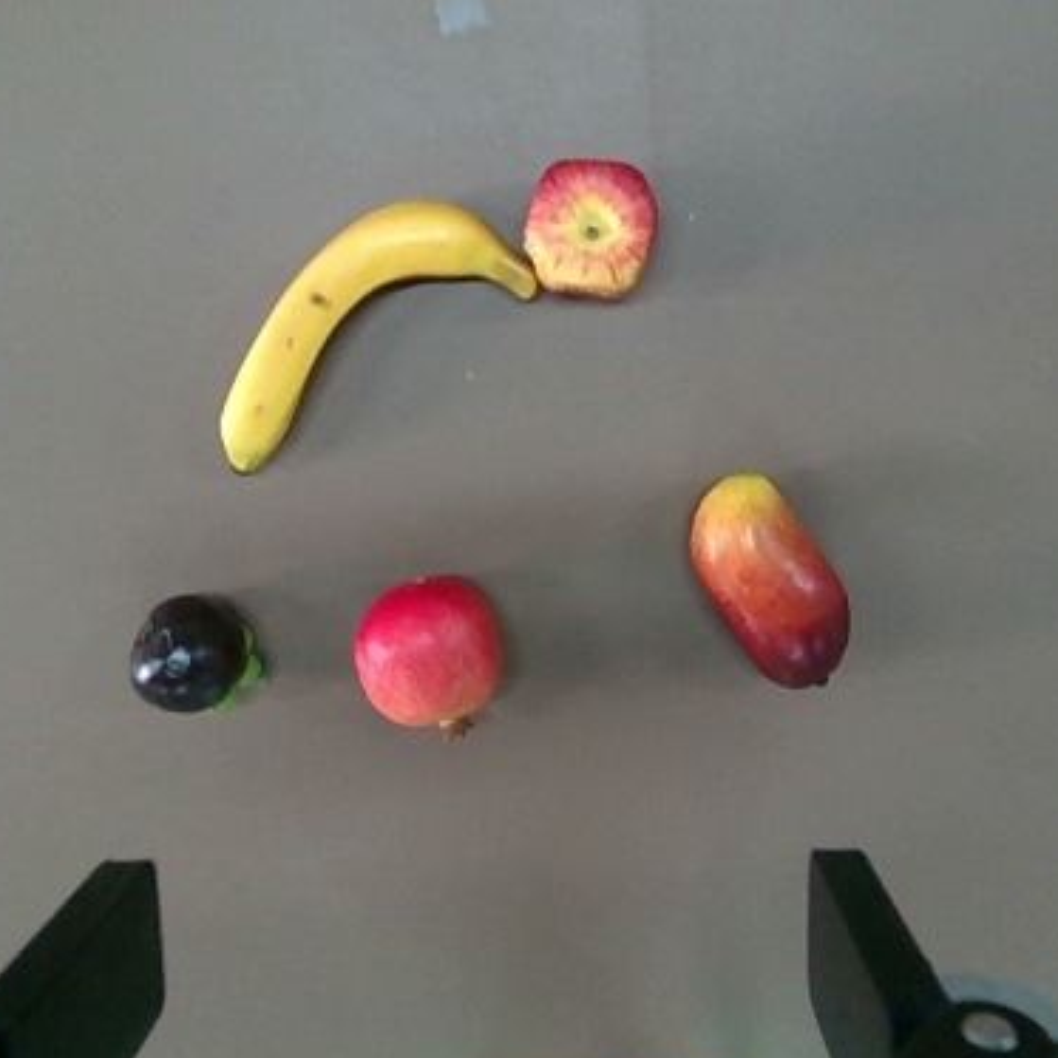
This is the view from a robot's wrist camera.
[request] Which would a vertical shutter slit moving right-to-left across the frame expose last, the curved yellow banana or the red-yellow mango?
[reply] The curved yellow banana
[request] Leave the leftmost of the two items and take the other. Which one gets taken, the red-yellow mango or the curved yellow banana?
[reply] The red-yellow mango
[request] If objects in the photo were listed from top to bottom, which of the red-yellow mango or the curved yellow banana would come later?
[reply] The red-yellow mango
